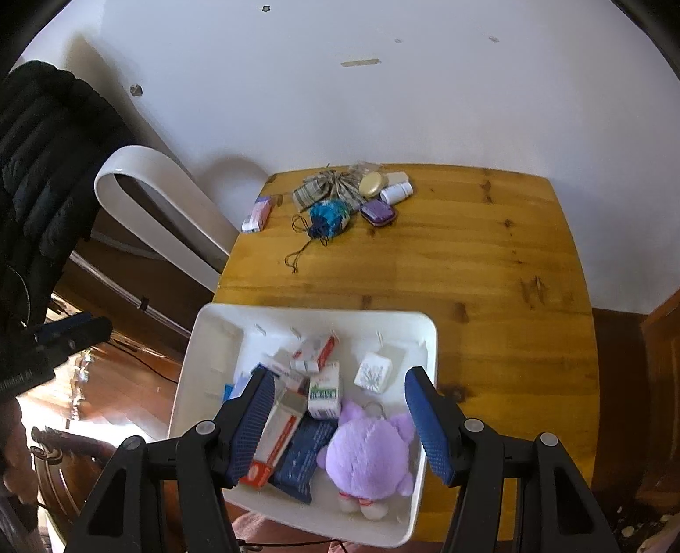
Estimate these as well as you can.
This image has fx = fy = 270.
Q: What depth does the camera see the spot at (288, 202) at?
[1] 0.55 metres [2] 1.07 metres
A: 1
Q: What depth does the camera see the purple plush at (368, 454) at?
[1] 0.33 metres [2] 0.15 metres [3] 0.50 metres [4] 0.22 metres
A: 4
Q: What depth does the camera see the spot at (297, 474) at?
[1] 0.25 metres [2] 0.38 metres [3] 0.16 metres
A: 1
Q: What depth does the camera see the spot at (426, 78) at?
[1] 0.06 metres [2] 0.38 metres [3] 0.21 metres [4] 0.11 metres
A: 2
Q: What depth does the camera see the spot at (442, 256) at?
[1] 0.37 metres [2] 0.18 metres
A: 1
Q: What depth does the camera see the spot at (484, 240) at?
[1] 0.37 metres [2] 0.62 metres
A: 1
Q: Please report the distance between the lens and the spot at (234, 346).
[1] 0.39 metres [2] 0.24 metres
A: 1
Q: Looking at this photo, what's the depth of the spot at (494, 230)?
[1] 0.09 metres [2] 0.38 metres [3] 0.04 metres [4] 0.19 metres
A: 2
